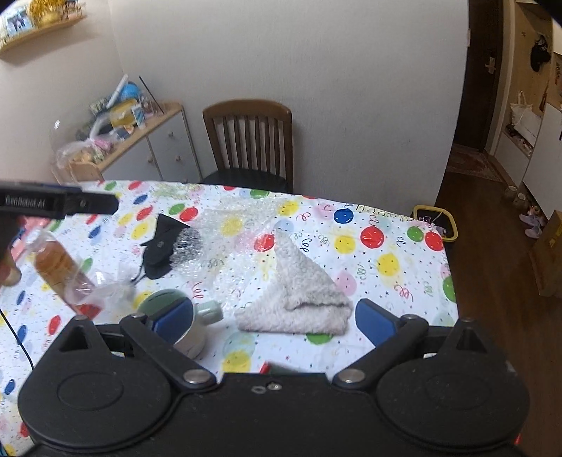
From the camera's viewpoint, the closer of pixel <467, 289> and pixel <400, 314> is pixel <400, 314>.
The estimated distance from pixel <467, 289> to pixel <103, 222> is 1607 mm.
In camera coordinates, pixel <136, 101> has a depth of 958 mm.
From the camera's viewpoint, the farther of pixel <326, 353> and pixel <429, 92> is pixel <429, 92>.
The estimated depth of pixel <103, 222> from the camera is 570 mm.
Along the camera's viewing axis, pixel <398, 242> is 436 mm out.
